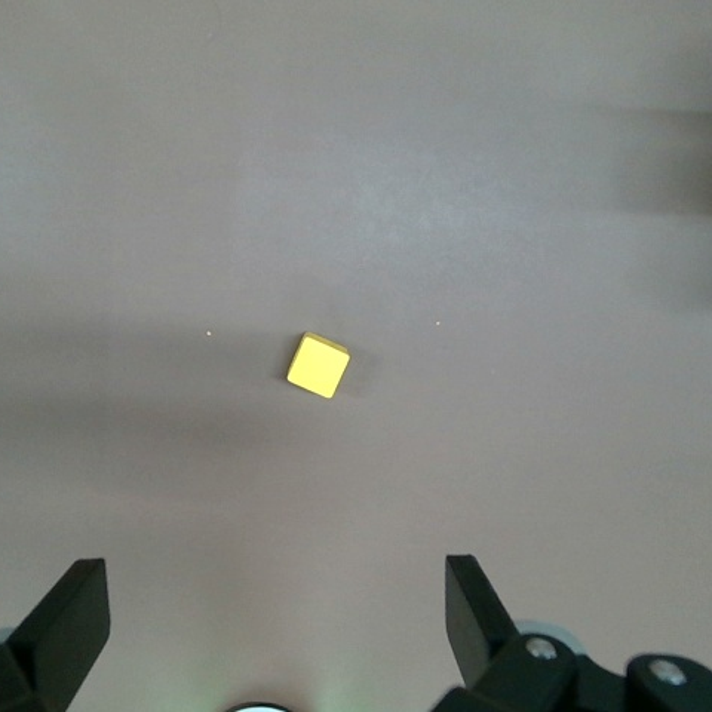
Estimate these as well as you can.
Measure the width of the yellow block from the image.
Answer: 5.0 cm
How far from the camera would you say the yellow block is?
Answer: 57.0 cm
